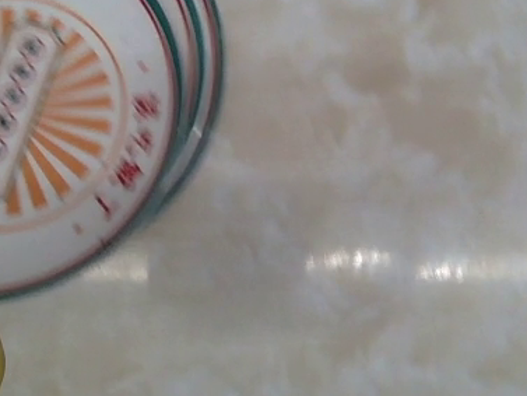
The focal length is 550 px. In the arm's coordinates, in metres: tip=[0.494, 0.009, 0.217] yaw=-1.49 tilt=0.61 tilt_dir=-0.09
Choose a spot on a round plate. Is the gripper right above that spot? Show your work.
Round plate: pixel (7, 93)
Spot straight below the gripper: (229, 262)
Offset right in the image ≈ -0.108 m
Offset up in the image ≈ 0.081 m
Image right, in the arm's axes = (cos(yaw), sin(yaw)) = (cos(-1.49), sin(-1.49)) = (0.081, -0.997)
Image up, in the arm's axes = (-sin(yaw), cos(yaw)) = (0.997, 0.081)
Move = offset right * image right + offset up * image up = -0.108 * (0.081, -0.997) + 0.081 * (0.997, 0.081) = (0.072, 0.114) m
New position = tip + move = (0.494, 0.009) + (0.072, 0.114) = (0.566, 0.123) m
Length of the move = sqrt(0.072^2 + 0.114^2) = 0.135 m
Lined up (within 0.02 m)? 0.135 >= 0.02, so no
